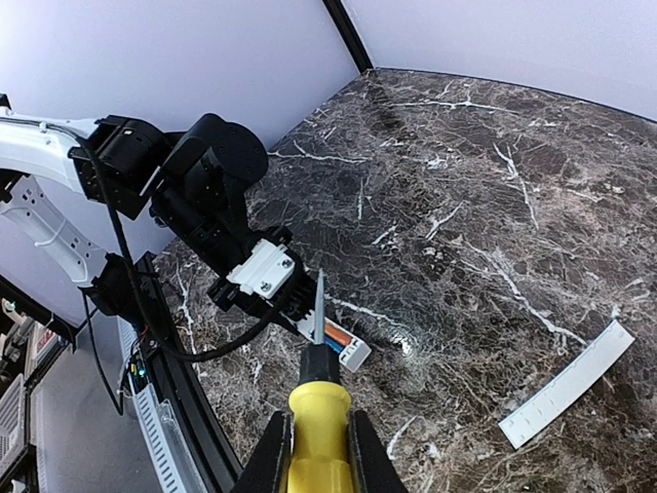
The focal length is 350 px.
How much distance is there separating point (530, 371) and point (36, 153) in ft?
1.65

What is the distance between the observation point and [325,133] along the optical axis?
69.5 cm

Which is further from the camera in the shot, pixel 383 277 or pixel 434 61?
pixel 434 61

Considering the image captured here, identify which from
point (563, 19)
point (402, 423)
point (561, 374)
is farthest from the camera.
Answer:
point (563, 19)

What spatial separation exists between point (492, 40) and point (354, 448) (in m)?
0.68

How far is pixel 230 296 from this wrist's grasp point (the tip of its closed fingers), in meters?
0.24

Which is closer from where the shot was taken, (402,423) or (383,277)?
(402,423)

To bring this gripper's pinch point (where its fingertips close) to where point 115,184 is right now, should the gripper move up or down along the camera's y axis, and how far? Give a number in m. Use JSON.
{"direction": "up", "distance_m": 0.105}

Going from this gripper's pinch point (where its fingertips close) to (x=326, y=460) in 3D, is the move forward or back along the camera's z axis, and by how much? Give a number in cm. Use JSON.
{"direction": "back", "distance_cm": 2.5}

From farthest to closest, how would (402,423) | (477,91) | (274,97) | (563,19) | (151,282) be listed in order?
(274,97) > (151,282) > (477,91) > (563,19) > (402,423)

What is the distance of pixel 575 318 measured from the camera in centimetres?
27.0

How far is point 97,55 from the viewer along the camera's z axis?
0.52 metres

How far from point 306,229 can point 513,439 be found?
1.306ft

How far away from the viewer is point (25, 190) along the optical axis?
13.60 inches

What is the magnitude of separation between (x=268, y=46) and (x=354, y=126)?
0.29 metres

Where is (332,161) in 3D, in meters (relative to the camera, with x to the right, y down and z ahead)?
(0.024, -0.153, 0.615)

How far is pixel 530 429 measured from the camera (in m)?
0.23

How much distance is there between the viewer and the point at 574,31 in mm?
368

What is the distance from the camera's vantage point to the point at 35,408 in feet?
2.01

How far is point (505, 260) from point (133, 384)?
57.5cm

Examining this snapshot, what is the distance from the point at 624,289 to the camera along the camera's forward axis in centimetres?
25.6

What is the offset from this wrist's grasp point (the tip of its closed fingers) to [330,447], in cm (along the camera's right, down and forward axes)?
(0.2, -0.6, -2.2)

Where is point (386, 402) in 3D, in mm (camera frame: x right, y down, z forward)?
(66, 151, 318)

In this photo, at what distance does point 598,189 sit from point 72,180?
56.8 centimetres

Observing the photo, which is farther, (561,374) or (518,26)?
(518,26)

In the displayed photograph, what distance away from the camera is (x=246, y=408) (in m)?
0.39

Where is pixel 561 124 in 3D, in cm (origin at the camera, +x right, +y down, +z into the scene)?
(35.8, -18.1, 41.4)
